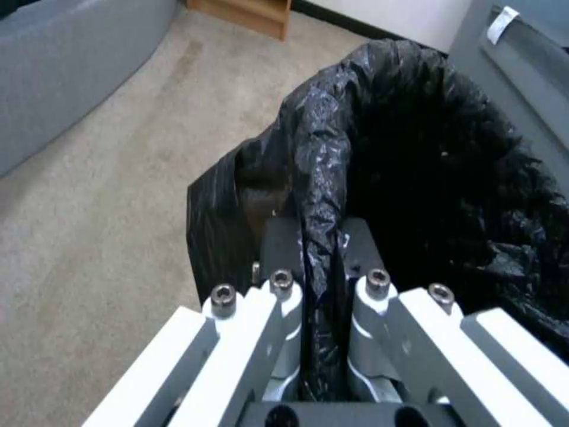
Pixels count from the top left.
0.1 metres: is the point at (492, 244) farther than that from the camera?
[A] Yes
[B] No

A

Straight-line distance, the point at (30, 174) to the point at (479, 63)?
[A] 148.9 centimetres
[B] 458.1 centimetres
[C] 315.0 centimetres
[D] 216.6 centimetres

A

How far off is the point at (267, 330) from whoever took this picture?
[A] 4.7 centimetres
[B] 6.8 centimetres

B

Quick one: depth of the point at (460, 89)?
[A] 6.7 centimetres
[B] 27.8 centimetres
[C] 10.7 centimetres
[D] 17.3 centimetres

D

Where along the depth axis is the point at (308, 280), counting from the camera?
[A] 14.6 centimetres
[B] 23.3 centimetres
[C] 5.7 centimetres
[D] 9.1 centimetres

D

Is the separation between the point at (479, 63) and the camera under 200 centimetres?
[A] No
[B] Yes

B

